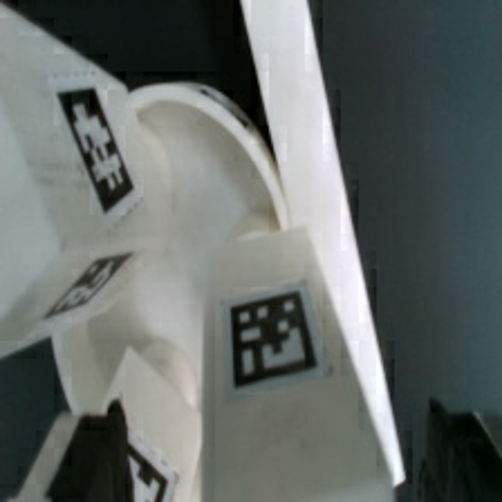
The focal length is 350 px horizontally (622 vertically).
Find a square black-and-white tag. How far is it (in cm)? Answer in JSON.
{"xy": [272, 337], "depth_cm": 8.9}
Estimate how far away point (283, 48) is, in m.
0.120
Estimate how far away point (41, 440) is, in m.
0.187
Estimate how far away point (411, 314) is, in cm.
16.2
